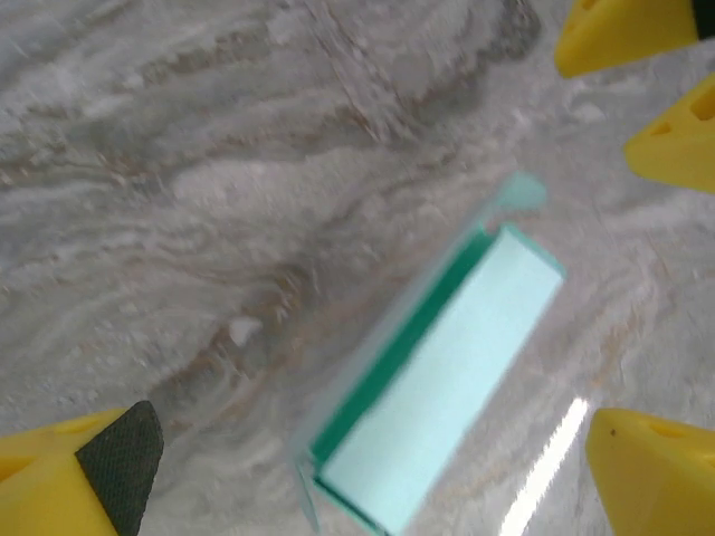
### How much does the wrist need to advance for the fingertips to be even with the box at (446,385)? Give it in cm.
8.1 centimeters

### Can you confirm the jaws are lined up with the box to within 3 centimeters?
no

